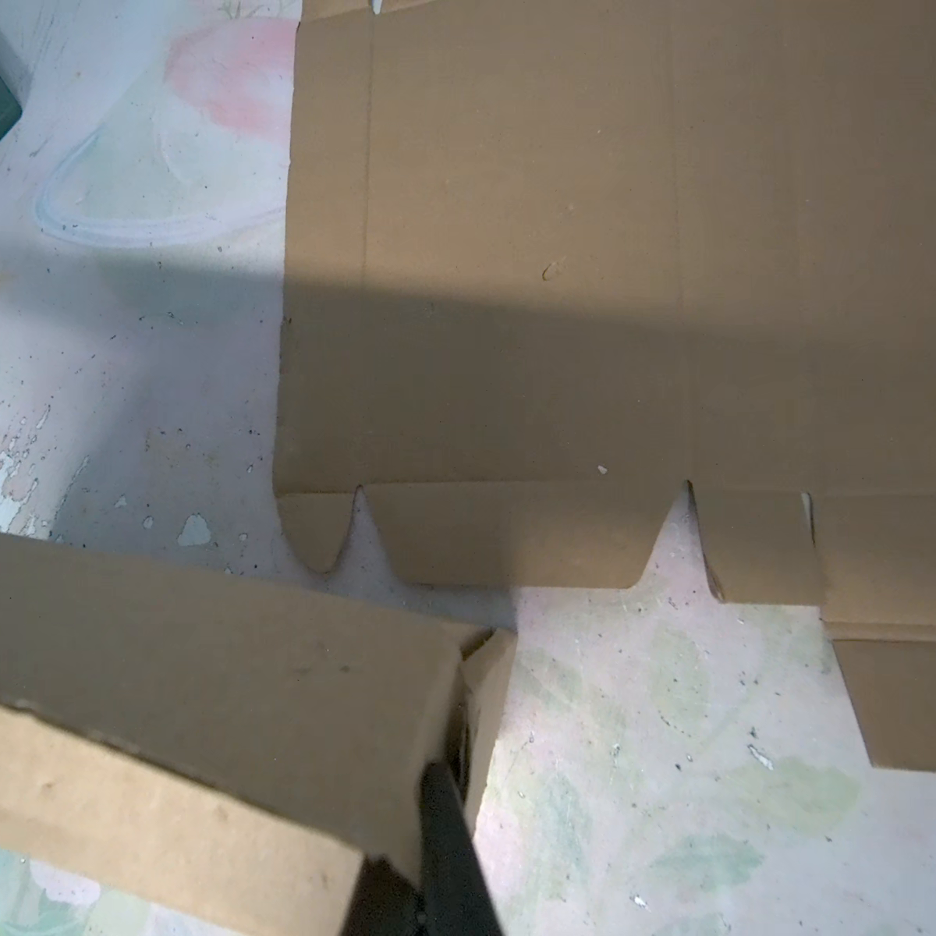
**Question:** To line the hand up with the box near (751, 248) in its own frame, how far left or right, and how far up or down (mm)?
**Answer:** Right 165 millimetres, up 70 millimetres.

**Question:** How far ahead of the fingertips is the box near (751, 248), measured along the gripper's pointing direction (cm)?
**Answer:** Approx. 21.0 centimetres.

